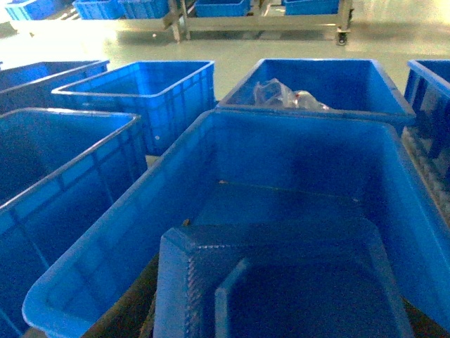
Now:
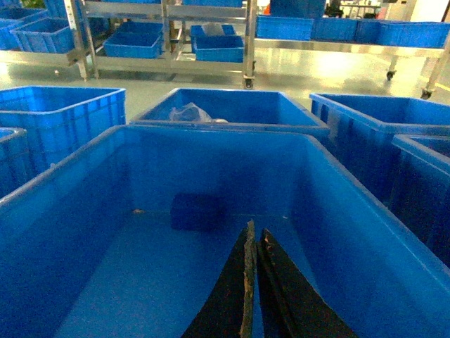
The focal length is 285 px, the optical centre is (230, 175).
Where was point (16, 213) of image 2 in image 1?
[143, 193]
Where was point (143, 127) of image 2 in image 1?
[229, 112]
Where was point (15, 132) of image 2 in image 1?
[134, 118]
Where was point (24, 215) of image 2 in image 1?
[147, 194]
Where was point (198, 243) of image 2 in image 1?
[271, 217]
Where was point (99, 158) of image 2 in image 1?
[194, 143]
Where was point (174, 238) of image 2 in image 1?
[251, 210]
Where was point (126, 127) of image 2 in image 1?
[215, 112]
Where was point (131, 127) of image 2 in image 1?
[218, 112]
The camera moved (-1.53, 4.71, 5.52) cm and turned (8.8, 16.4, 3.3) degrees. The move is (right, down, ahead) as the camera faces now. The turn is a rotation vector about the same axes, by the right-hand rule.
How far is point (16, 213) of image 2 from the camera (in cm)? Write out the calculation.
Match in image 1: (143, 193)
Lens distortion: small
Without the rotation = (143, 193) rotated by (-8.8, -16.4, -3.3) degrees = (41, 253)
Parallax in y = 253 - 213 = 40 px
Pixels from centre = 253 - 175 = 78 px
Depth = (focal length * move down - pixels from centre * move ahead) / parallax = (285 * 4.71 - 78 * 5.52) / 40 = (1342.35 - 430.56) / 40 = 911.79 / 40 = 22.8 cm
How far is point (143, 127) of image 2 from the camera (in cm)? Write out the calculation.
Match in image 1: (229, 112)
Lens distortion: small
Without the rotation = (229, 112) rotated by (-8.8, -16.4, -3.3) degrees = (143, 158)
Parallax in y = 158 - 127 = 31 px
Pixels from centre = 158 - 175 = -17 px
Depth = (focal length * move down - pixels from centre * move ahead) / parallax = (285 * 4.71 - (-17) * 5.52) / 31 = (1342.35 - (-93.84)) / 31 = 1436.19 / 31 = 46.3 cm
